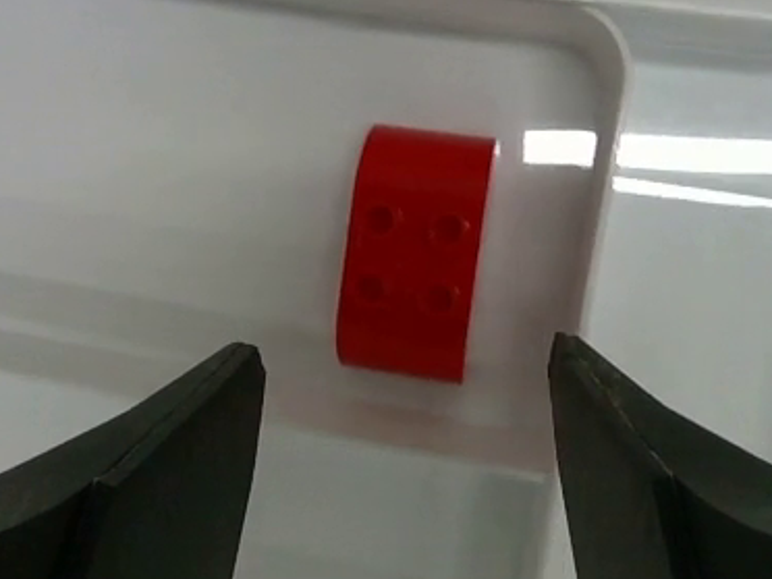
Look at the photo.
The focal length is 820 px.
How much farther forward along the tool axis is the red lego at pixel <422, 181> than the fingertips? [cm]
~5.7 centimeters

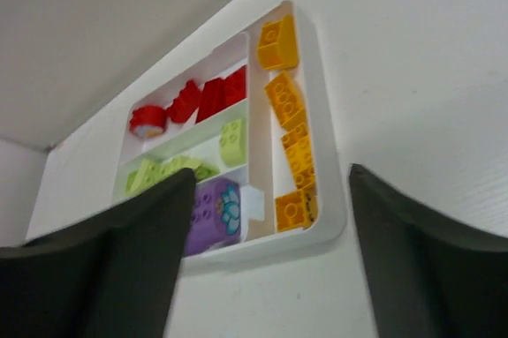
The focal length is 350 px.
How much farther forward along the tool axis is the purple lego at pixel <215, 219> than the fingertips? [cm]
~6.8 centimeters

